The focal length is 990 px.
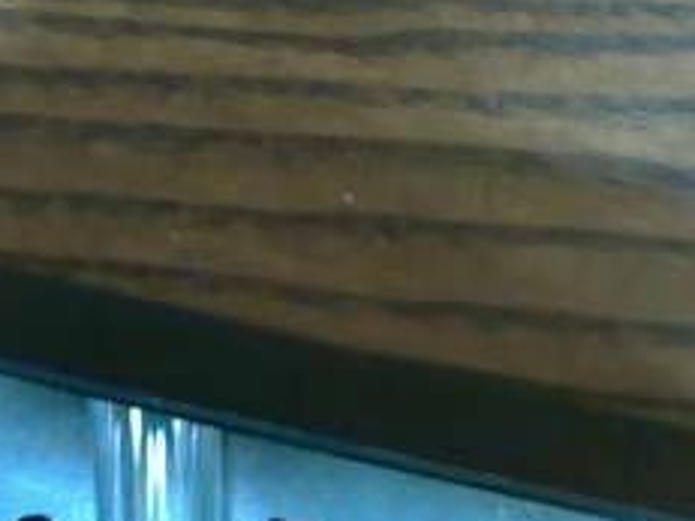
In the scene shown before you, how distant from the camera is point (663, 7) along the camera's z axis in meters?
0.12

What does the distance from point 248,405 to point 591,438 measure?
4.2 cm

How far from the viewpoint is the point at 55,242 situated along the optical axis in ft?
0.41

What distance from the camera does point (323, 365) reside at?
0.12 meters

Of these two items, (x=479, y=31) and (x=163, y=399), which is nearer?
(x=163, y=399)

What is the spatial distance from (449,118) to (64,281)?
53 mm

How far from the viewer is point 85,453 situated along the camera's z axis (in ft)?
0.43

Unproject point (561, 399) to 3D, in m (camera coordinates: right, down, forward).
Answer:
(0.027, 0.018, 0.133)

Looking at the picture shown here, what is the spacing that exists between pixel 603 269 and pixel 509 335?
0.01 m

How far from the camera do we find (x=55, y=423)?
0.13 metres

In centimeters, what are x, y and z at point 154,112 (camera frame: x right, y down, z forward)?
(-2.5, -1.9, 12.3)

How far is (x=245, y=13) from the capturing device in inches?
4.69

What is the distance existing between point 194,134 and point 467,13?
3.6 cm

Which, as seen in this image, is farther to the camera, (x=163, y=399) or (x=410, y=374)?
(x=410, y=374)

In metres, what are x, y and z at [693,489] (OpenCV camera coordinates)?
(0.032, 0.022, 0.099)

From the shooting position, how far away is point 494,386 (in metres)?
0.13

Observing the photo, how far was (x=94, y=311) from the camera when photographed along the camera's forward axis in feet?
0.38

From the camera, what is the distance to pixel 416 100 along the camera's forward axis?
123mm

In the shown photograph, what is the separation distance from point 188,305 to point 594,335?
5.2 cm

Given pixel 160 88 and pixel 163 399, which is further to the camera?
pixel 160 88

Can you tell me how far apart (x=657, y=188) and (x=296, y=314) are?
0.05m
